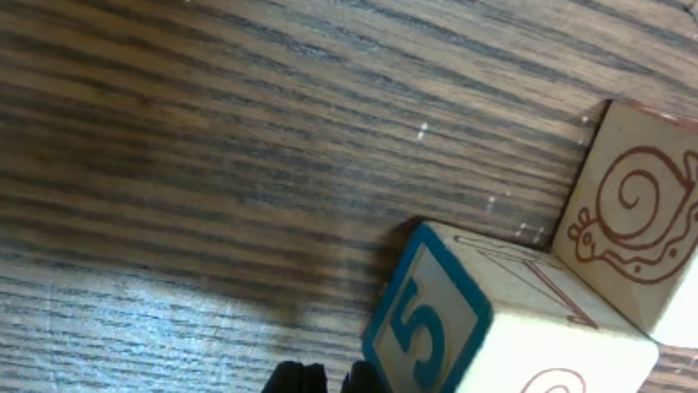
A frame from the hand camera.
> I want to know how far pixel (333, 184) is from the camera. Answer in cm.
9.8
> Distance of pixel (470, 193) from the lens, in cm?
10.5
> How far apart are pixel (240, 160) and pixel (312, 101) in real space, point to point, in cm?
1.5
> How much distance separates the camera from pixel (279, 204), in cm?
9.7
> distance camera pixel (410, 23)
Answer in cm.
9.0
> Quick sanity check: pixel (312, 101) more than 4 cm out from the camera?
yes
